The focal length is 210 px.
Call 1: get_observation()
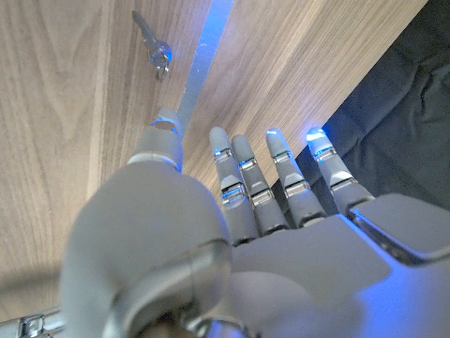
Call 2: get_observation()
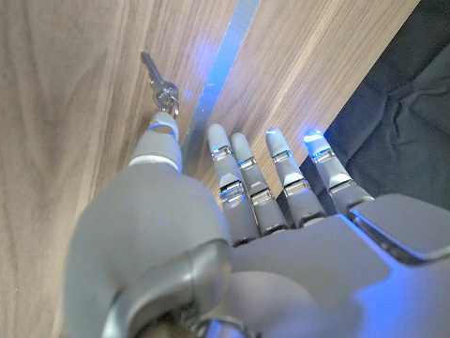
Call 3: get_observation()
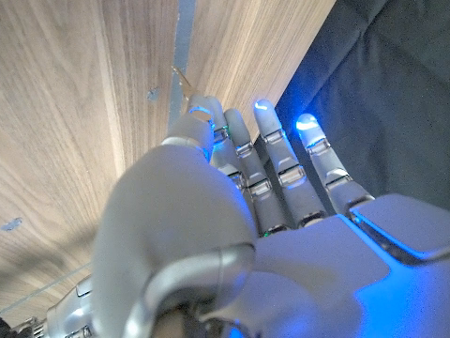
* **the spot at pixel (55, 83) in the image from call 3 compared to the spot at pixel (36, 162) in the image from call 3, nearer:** spot at pixel (55, 83) in the image from call 3
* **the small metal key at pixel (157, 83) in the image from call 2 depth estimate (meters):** 0.15
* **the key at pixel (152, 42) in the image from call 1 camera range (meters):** 0.17
